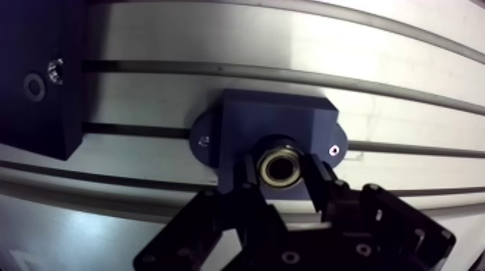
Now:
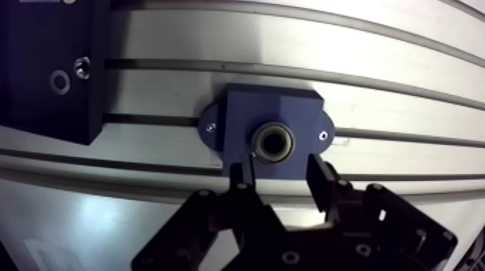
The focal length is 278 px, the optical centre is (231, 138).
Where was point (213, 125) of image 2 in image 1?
[207, 138]
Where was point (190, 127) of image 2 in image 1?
[181, 139]
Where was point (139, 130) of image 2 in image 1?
[123, 142]
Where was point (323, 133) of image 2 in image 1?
[334, 148]
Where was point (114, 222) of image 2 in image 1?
[100, 239]
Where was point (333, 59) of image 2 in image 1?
[348, 62]
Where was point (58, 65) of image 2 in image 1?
[31, 68]
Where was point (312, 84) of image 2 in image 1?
[322, 91]
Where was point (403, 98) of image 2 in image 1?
[422, 107]
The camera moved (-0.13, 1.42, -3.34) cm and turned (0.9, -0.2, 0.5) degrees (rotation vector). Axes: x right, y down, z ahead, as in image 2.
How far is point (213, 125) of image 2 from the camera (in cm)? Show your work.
In image 1: (207, 138)
Lens distortion: small
Corrected for the turn = (207, 138) rotated by (-0.9, 0.2, -0.5) degrees = (208, 143)
Disparity in y = 143 - 125 = 18 px
Pixels from centre = 143 - 138 = 5 px
Depth = (focal length * move down - pixels from centre * move ahead) / disparity = (278 * 1.42 - 5 * (-3.34)) / 18 = (394.76 - (-16.7)) / 18 = 411.46 / 18 = 22.9 cm
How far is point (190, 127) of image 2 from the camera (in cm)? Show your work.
In image 1: (181, 139)
Lens distortion: small
Corrected for the turn = (181, 139) rotated by (-0.9, 0.2, -0.5) degrees = (182, 144)
Disparity in y = 144 - 127 = 17 px
Pixels from centre = 144 - 138 = 6 px
Depth = (focal length * move down - pixels from centre * move ahead) / disparity = (278 * 1.42 - 6 * (-3.34)) / 17 = (394.76 - (-20.04)) / 17 = 414.8 / 17 = 24.4 cm
